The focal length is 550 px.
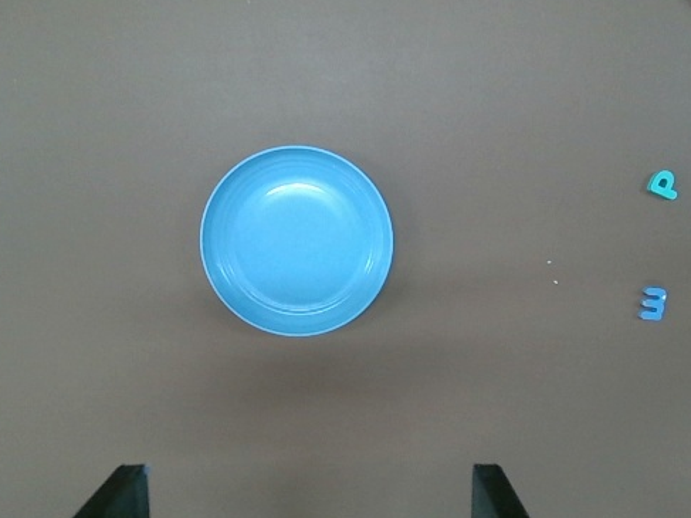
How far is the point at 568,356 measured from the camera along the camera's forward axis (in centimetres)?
61.7

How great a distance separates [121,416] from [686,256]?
65.5cm

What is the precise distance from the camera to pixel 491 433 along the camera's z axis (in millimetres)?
632

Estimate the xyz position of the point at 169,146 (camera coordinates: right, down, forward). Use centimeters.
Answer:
(-18.1, -11.6, 56.8)

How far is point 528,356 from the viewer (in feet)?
2.02

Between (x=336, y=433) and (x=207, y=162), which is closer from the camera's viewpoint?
(x=207, y=162)

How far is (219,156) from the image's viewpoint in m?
0.57

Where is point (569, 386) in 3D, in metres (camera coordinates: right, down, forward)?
(0.256, 0.146, 0.624)

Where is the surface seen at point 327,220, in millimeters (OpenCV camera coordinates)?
(-19, -40, 580)

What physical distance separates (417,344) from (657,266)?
278mm

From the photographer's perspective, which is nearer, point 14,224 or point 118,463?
point 14,224

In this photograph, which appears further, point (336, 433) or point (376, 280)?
point (336, 433)

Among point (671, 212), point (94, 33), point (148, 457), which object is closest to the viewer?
point (94, 33)

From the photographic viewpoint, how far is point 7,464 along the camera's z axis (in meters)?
0.63

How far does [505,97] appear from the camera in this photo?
56.6 centimetres

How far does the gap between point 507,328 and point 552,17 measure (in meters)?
0.33

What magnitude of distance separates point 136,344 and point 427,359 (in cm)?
32.3

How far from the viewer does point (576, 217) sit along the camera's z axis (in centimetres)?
59.0

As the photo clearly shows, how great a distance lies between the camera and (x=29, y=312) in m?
0.60

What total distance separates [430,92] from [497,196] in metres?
0.13

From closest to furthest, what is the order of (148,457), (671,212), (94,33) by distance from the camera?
(94,33) < (671,212) < (148,457)

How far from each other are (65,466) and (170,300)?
0.24m

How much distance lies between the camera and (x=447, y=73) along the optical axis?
0.56 meters
